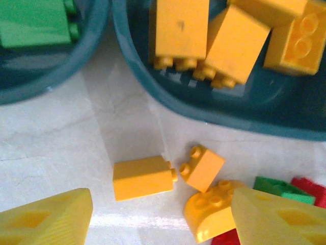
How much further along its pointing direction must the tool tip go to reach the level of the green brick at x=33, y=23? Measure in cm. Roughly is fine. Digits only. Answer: 6
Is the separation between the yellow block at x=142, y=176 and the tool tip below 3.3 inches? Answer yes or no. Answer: Yes
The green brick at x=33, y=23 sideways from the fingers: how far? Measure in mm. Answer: left: 75
